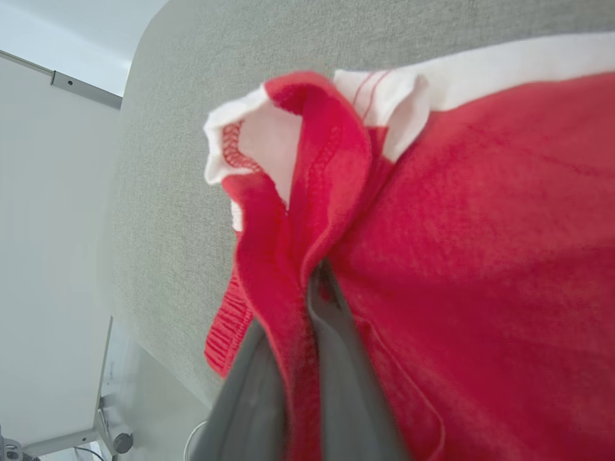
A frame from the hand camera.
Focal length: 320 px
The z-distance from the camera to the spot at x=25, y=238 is 36.1 in.
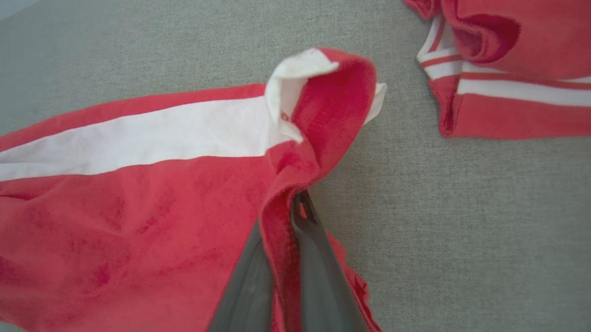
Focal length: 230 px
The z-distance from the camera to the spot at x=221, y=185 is 6.4 in.
